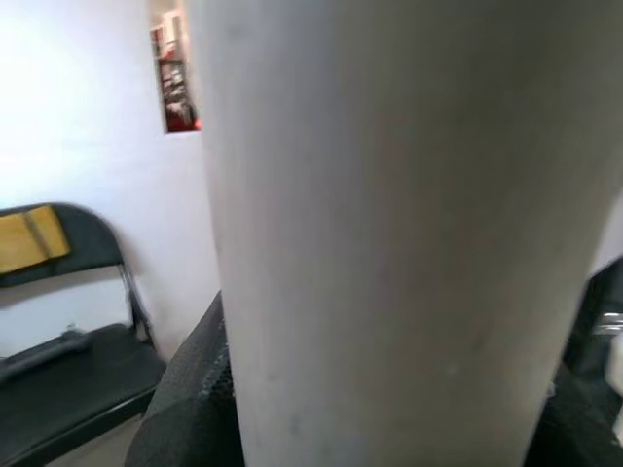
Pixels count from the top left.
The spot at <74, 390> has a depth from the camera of 33 inches.
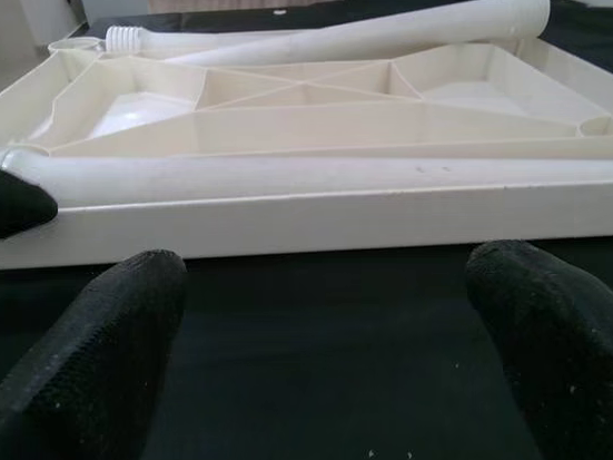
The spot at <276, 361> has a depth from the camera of 8 inches.
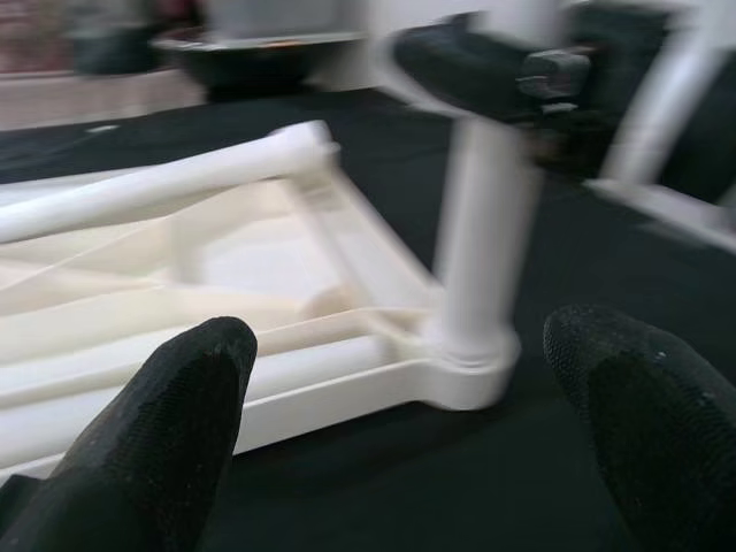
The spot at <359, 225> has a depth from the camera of 16 inches.
